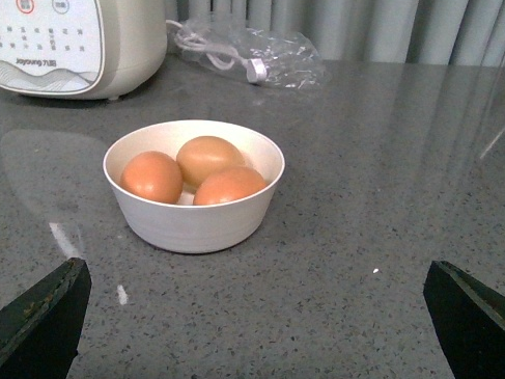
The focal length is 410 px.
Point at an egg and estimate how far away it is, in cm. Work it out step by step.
Pixel: (151, 178)
Edges: (125, 166), (181, 184)
Size in pixels = √((181 − 125)² + (184 − 166)²) = 59 px
Real size ≈ 4.0 cm
Depth = focal length × real size / size in pixels = 410 × 4.0 / 59 = 27.8 cm
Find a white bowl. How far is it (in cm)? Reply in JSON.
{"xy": [181, 227], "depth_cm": 24.0}
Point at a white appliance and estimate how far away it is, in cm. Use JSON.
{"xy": [62, 6], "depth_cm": 40.1}
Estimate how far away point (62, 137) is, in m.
0.409
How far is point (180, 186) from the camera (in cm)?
28.4
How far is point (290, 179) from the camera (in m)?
0.347
